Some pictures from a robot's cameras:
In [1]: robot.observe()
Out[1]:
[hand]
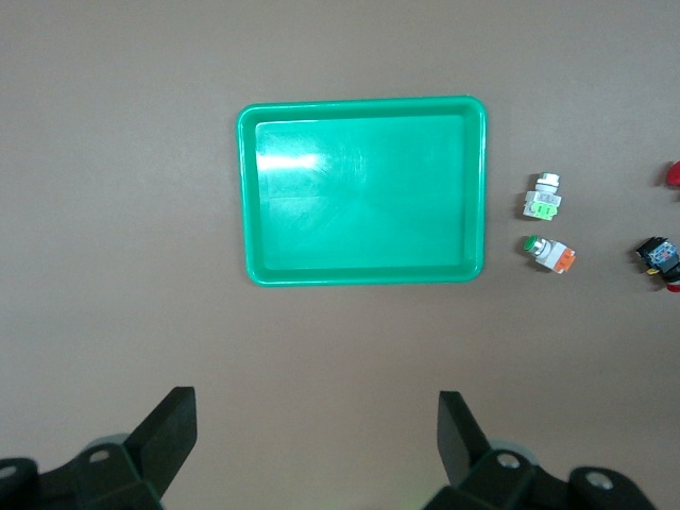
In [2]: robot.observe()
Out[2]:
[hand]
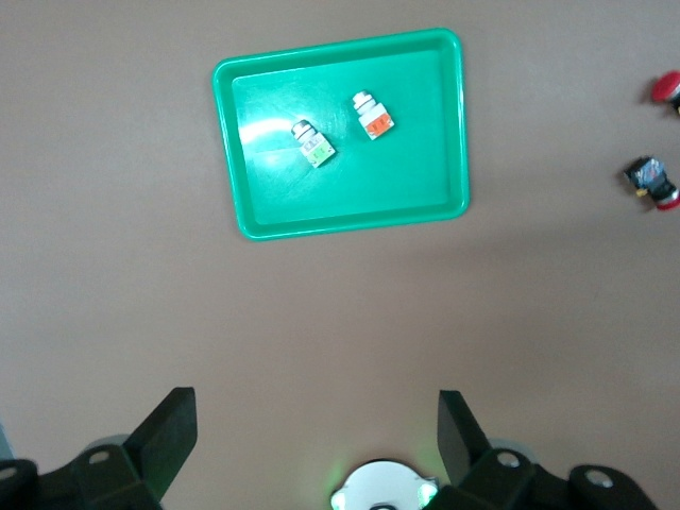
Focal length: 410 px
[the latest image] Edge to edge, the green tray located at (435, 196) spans 33.7cm.
